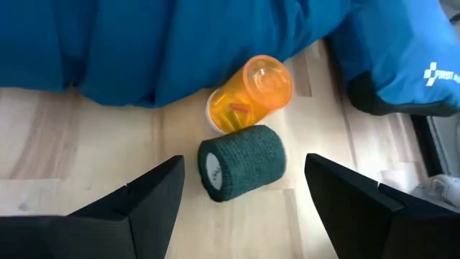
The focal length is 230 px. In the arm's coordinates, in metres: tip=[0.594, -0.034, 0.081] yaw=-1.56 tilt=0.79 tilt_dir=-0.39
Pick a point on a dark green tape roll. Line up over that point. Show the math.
Dark green tape roll: at (241, 171)
Going straight down, the gripper lands at: (218, 182)
Offset right in the image ≈ 0.012 m
Offset up in the image ≈ 0.006 m
Image right, in the arm's axes = (cos(yaw), sin(yaw)) = (cos(-1.56), sin(-1.56)) = (0.011, -1.000)
Image up, in the arm's axes = (-sin(yaw), cos(yaw)) = (1.000, 0.011)
Move = offset right · image right + offset up · image up = 0.012 · (0.011, -1.000) + 0.006 · (1.000, 0.011) = (0.006, -0.012) m
Goal = tip + move = (0.594, -0.034) + (0.006, -0.012) = (0.600, -0.046) m
Length of the move = √(0.006² + (-0.012)²) = 0.013 m
Lined up already (within 0.02 m)? 0.013 < 0.02, so yes
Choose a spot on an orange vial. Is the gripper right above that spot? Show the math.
Orange vial: at (251, 92)
Going straight down, the gripper lands at: (218, 182)
Offset right in the image ≈ 0.011 m
Offset up in the image ≈ 0.052 m
Image right, in the arm's axes = (cos(yaw), sin(yaw)) = (cos(-1.56), sin(-1.56)) = (0.011, -1.000)
Image up, in the arm's axes = (-sin(yaw), cos(yaw)) = (1.000, 0.011)
Move = offset right · image right + offset up · image up = 0.011 · (0.011, -1.000) + 0.052 · (1.000, 0.011) = (0.052, -0.010) m
Goal = tip + move = (0.594, -0.034) + (0.052, -0.010) = (0.646, -0.044) m
Length of the move = √(0.052² + (-0.010)²) = 0.053 m
Lined up (within 0.02 m)? 0.053 ≥ 0.02, so no
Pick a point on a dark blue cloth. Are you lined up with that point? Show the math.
Dark blue cloth: at (165, 42)
Going straight down, the gripper lands at: (218, 182)
Offset right in the image ≈ -0.045 m
Offset up in the image ≈ 0.067 m
Image right, in the arm's axes = (cos(yaw), sin(yaw)) = (cos(-1.56), sin(-1.56)) = (0.011, -1.000)
Image up, in the arm's axes = (-sin(yaw), cos(yaw)) = (1.000, 0.011)
Move = offset right · image right + offset up · image up = -0.045 · (0.011, -1.000) + 0.067 · (1.000, 0.011) = (0.067, 0.046) m
Goal = tip + move = (0.594, -0.034) + (0.067, 0.046) = (0.661, 0.012) m
Length of the move = √(0.067² + 0.046²) = 0.081 m
Lined up (within 0.02 m)? 0.081 ≥ 0.02, so no
